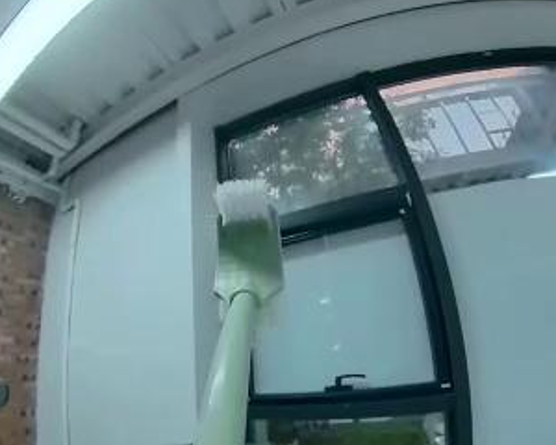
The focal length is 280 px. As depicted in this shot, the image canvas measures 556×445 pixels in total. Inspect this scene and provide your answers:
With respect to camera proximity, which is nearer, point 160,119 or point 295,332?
point 295,332

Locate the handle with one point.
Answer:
[215,436]

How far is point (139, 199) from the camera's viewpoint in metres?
3.318

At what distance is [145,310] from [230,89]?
306.0 cm

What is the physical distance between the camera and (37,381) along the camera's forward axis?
9.517ft

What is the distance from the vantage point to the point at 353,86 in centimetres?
374.0

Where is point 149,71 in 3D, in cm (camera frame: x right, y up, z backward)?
(-174.7, 230.8, -381.4)

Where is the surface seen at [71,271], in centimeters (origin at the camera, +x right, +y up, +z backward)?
(-299.1, -57.8, -337.4)

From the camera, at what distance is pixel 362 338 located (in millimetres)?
2312

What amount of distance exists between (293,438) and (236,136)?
3699 mm

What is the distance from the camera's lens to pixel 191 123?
3.440 meters

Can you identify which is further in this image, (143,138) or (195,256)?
(143,138)

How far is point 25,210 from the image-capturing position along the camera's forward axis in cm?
386.4

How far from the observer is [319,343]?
2.385 metres

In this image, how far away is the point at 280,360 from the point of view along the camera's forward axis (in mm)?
2398

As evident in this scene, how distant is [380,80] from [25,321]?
20.699ft

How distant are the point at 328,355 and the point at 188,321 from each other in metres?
1.299
